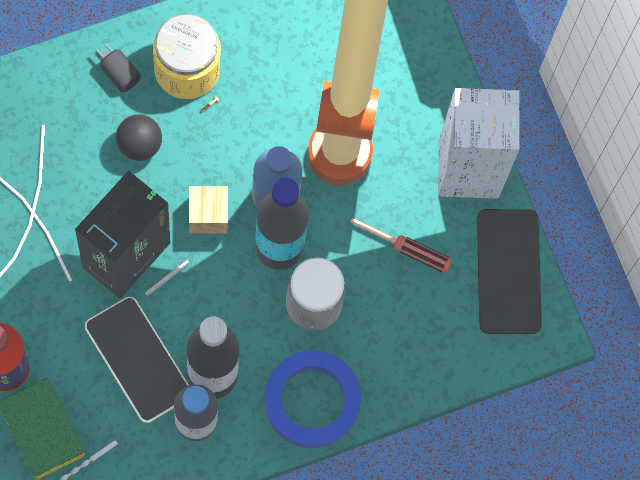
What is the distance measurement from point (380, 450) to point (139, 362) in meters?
0.973

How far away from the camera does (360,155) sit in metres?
2.771

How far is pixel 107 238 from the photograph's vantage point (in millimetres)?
2584

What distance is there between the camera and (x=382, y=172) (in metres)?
2.803

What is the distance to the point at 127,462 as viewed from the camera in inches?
105.88

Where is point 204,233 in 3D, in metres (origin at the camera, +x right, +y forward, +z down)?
(-0.141, 2.771, -0.008)

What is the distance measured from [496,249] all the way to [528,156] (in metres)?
1.009

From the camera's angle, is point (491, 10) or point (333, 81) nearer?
point (333, 81)

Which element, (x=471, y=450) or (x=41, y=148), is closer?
(x=41, y=148)

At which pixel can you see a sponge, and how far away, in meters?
[41,428], 2.669 meters

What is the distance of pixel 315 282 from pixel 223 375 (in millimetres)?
159

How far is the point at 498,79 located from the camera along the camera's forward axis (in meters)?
3.798

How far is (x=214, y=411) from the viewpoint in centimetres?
261.8

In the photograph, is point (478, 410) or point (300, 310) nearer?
point (300, 310)

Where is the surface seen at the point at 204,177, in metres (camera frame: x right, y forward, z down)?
(-0.142, 2.790, -0.077)

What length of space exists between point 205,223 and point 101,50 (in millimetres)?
267

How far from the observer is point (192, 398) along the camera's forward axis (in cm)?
258.6

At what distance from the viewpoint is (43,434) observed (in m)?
2.667
